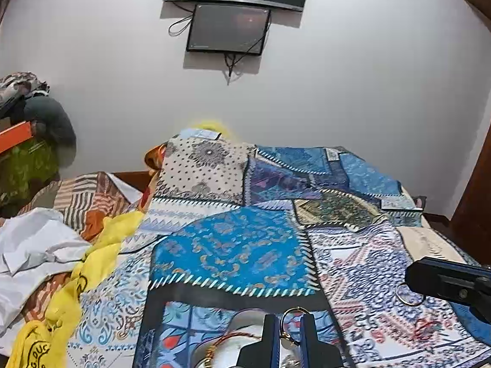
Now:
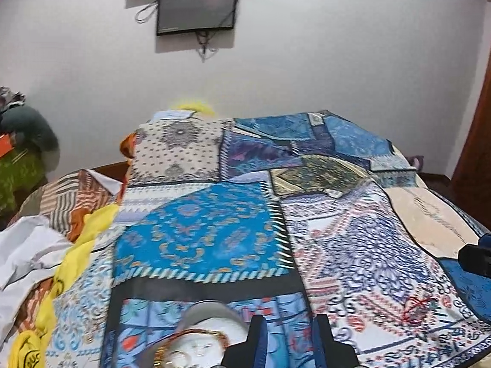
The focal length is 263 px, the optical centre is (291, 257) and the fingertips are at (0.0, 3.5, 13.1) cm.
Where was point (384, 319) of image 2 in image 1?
[400, 335]
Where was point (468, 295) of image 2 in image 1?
[466, 320]
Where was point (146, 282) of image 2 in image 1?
[187, 288]
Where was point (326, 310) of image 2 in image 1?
[353, 325]
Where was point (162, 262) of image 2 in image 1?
[202, 272]
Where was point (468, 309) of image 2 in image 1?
[466, 332]
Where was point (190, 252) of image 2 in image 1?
[228, 267]
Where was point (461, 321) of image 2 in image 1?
[460, 341]
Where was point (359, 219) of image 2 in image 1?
[377, 252]
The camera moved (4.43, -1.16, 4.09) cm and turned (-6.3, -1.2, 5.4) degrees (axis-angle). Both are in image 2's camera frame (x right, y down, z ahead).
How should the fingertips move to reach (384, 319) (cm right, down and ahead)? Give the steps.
Match in image 1: (400, 335)
Lens distortion: too large to triangulate
Depth ≈ 21.7 cm
Right of the camera ≈ 8.3 cm
Down from the camera ≈ 5.5 cm
Offset = (right, down, depth) - fingertips = (8.3, 5.5, 21.7) - (0.0, 3.5, 13.1) = (8.3, 2.0, 8.6) cm
If I closed now, would that point be between the fingertips? no
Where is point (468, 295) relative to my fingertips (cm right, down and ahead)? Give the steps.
Match in image 1: (466, 320)
Lens distortion: too large to triangulate
Depth ≈ 23.8 cm
Right of the camera ≈ 19.4 cm
Down from the camera ≈ 4.2 cm
Offset = (right, down, depth) - fingertips = (19.4, 4.2, 23.8) - (0.0, 3.5, 13.1) = (19.4, 0.7, 10.7) cm
If I closed now, would that point be between the fingertips? no
